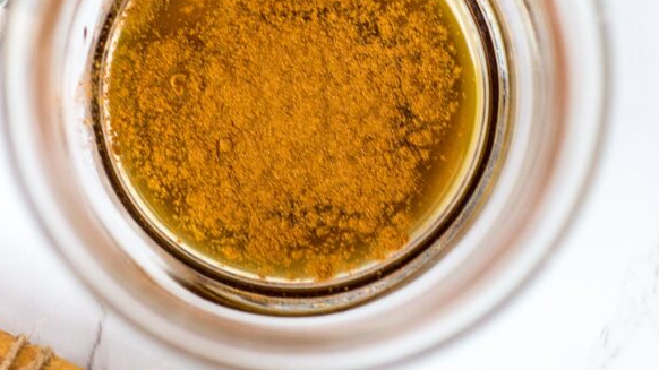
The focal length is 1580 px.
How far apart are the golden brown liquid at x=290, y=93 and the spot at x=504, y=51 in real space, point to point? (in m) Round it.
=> 0.04 m
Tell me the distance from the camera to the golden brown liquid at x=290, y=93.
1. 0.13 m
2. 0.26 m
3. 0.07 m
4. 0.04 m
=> 2
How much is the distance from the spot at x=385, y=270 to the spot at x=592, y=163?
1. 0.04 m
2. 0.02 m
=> 1
